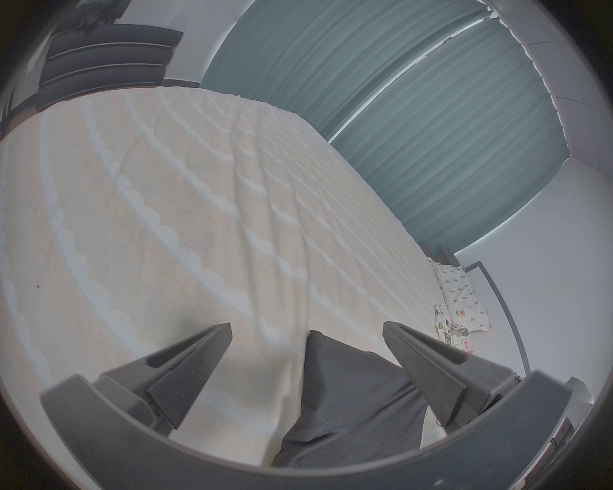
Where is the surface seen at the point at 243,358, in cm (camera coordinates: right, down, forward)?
(-5.0, 9.1, 11.2)

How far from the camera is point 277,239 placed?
8.30 inches

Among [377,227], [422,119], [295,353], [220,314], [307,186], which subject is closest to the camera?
[220,314]

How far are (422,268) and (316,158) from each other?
2.934 feet

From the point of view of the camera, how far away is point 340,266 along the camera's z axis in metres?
0.279

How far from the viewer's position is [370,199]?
0.814m

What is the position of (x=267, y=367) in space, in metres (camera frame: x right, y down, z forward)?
(-0.033, 0.104, 0.118)

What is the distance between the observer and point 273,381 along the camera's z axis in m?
0.114

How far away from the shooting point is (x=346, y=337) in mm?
199

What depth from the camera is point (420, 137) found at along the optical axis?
1.050 metres

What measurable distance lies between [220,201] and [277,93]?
1601 mm

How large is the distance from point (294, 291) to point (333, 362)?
8.7cm

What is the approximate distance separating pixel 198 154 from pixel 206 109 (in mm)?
193

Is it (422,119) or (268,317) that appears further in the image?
(422,119)

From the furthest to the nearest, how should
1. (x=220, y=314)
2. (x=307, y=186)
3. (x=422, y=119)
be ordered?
(x=422, y=119)
(x=307, y=186)
(x=220, y=314)

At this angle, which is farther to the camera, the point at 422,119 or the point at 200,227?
the point at 422,119

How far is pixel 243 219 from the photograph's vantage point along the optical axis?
190 millimetres

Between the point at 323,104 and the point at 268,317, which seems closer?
the point at 268,317

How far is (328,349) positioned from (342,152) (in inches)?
59.37

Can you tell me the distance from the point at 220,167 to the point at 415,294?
2.190 feet

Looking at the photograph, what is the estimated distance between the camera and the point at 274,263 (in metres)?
0.185

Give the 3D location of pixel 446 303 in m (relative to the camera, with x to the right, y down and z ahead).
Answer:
(1.040, 0.434, 0.957)

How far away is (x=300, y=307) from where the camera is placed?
0.177 m
